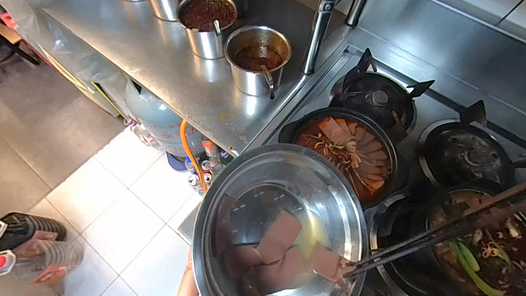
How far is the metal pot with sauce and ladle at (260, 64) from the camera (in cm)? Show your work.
Edge pixels: (257, 25), (257, 96)
Actual span ≈ 18.1 cm
Span in pixels = 96 − 25 = 71 px
Focal length ≈ 240 px
Distance = focal length × actual span ÷ span in pixels = 240 × 18.1 ÷ 71 = 61.2 cm
